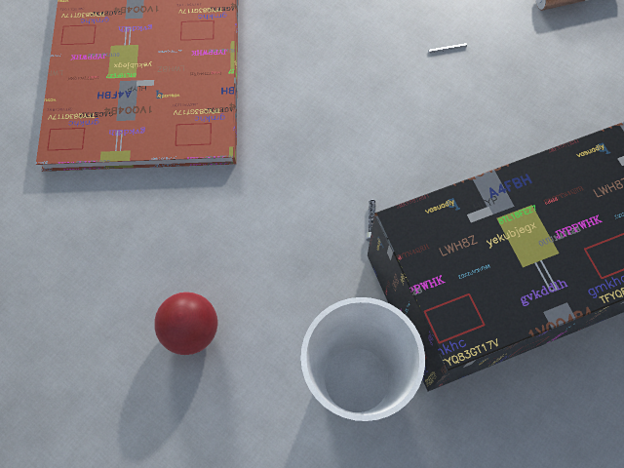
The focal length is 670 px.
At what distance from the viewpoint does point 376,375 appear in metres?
0.428

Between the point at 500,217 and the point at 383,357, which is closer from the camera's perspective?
the point at 500,217

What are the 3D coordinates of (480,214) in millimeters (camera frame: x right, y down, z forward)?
(98, -12, 390)

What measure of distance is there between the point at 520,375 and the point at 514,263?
9.3 cm

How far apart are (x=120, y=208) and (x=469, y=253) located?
0.249m

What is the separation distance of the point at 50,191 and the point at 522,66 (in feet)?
1.204

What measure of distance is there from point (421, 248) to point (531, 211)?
6.9cm

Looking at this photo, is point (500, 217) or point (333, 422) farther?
point (333, 422)

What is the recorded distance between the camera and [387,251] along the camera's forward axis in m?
0.396

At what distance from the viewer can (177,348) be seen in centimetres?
41.2

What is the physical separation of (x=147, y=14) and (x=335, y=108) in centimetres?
16.9

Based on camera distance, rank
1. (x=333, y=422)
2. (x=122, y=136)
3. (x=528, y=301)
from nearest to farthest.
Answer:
(x=528, y=301) < (x=333, y=422) < (x=122, y=136)

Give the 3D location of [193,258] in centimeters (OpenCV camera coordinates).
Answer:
(-8.2, 1.7, 46.4)

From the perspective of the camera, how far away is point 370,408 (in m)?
0.421

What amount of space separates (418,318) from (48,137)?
0.982 feet

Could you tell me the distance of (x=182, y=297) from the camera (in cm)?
41.6

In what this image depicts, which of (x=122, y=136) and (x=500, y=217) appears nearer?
(x=500, y=217)

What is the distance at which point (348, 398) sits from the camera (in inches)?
16.66

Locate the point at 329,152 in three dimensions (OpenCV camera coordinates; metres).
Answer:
(0.013, -0.060, 0.493)

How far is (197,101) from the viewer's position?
497 mm

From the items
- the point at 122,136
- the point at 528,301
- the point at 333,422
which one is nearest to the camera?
the point at 528,301

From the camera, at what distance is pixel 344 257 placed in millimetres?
462

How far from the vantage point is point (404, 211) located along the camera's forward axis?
0.392m
